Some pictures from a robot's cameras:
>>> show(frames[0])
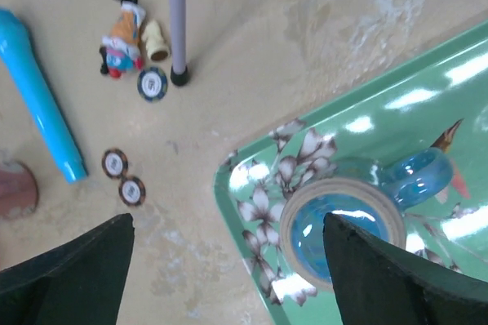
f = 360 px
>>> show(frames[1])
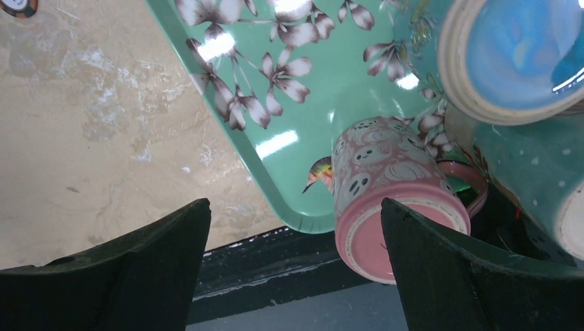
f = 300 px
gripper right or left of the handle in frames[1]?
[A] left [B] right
A
